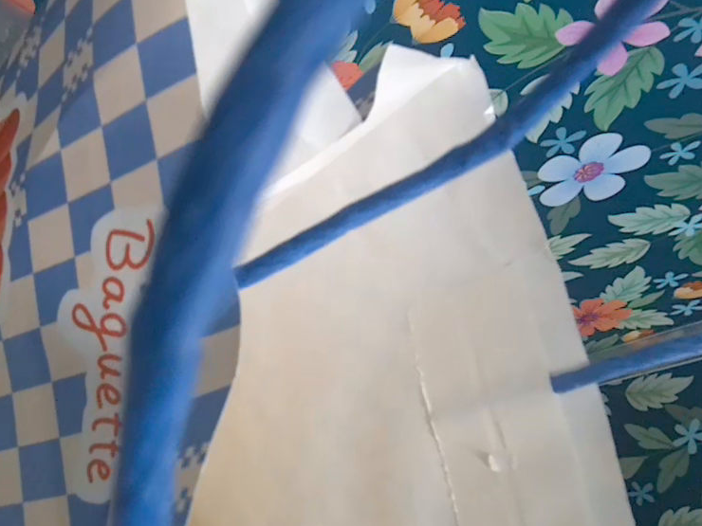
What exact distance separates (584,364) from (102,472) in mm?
151

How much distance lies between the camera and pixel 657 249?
83.8cm

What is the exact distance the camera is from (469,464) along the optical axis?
0.207 m

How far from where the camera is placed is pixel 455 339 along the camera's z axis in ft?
0.705

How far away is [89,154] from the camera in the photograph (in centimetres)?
11.4

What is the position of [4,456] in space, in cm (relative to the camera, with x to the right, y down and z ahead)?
(-6.8, 3.5, 11.0)

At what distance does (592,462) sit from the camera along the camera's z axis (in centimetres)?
20.0

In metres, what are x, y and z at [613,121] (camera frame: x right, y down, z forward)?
(0.209, -0.106, 0.673)

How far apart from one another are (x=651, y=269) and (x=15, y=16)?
0.723m

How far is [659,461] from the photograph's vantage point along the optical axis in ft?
3.219

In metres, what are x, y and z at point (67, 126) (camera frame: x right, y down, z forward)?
(-0.054, -0.025, 0.117)

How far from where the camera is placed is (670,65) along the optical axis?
0.634m

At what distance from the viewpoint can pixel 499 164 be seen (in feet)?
0.715

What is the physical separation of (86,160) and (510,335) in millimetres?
139

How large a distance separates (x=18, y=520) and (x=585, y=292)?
855 mm

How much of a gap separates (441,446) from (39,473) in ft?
0.448

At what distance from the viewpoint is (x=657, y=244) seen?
0.829 m
